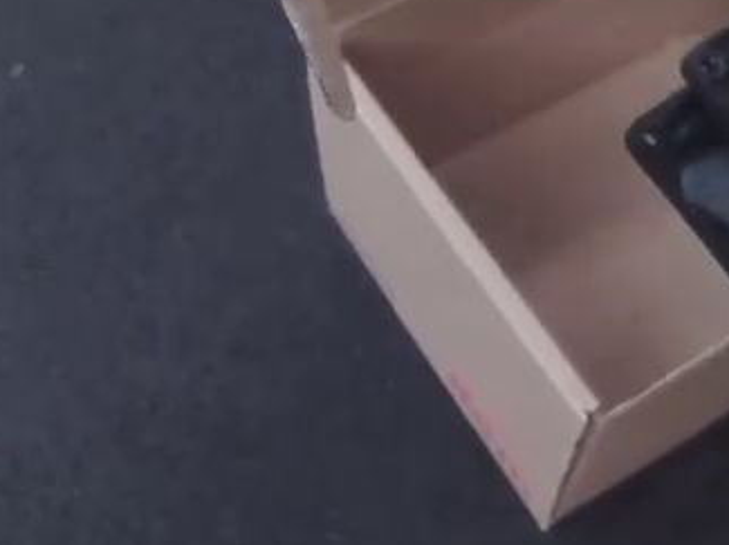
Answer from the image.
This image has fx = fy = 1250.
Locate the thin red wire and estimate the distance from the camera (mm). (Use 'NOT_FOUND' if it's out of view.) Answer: NOT_FOUND
Where along the depth axis is the box at [570, 207], counting from the camera? (Use 'NOT_FOUND' if it's out of view.) Answer: ~393 mm
